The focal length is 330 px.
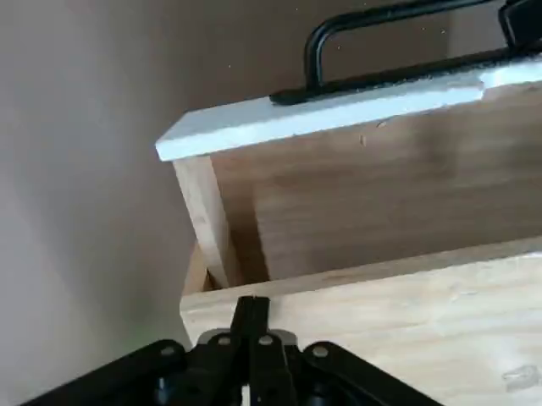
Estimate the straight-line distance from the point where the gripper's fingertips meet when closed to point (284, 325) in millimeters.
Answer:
17

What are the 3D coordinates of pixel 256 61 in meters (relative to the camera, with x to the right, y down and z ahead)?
(-0.015, -0.131, 0.293)

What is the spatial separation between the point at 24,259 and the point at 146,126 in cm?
23.0

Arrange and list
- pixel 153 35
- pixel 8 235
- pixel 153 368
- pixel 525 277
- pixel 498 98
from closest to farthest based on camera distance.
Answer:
pixel 153 368 < pixel 525 277 < pixel 498 98 < pixel 153 35 < pixel 8 235

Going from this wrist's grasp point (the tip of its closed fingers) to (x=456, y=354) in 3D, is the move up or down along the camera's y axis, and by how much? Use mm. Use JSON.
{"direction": "down", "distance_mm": 26}

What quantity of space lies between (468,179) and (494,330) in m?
0.098

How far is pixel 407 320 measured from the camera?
0.527ft

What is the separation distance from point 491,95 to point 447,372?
0.542 ft

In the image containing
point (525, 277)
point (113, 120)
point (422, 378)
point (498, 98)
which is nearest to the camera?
point (525, 277)

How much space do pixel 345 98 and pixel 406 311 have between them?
0.345 feet

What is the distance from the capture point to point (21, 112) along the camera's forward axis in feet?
0.996

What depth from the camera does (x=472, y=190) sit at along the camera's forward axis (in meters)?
0.219

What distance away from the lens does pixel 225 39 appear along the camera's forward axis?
11.16 inches

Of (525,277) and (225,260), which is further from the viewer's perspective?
(225,260)

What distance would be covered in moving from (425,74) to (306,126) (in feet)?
0.204

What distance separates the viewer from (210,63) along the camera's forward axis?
0.960 feet

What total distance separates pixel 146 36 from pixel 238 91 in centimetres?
8.9

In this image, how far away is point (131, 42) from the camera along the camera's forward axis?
0.281 m

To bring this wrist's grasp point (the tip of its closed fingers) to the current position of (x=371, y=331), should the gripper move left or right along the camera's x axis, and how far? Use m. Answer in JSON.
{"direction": "right", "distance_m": 0.058}

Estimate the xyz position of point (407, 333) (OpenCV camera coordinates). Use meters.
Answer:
(0.068, 0.063, 0.164)

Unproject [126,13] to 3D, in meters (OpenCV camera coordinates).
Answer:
(-0.121, -0.162, 0.270)

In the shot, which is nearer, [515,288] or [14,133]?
[515,288]

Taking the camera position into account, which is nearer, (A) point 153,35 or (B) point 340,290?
(B) point 340,290

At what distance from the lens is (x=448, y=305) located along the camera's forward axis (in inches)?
6.20

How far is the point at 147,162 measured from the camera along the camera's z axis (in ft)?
1.098

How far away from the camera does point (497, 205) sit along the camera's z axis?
0.222 metres

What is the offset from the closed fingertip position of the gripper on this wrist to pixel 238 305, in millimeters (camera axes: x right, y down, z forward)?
(-6, -9, -16)
